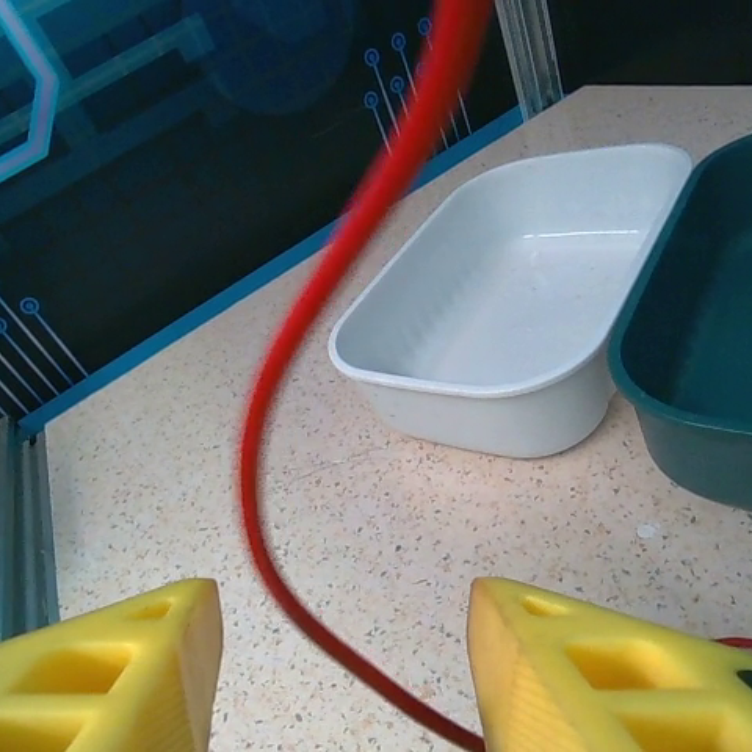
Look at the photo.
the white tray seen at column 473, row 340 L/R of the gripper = right
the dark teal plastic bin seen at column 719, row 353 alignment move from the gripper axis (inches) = right 8 and down 2
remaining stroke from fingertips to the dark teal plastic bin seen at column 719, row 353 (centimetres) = 23
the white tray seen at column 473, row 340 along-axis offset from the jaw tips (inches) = 13
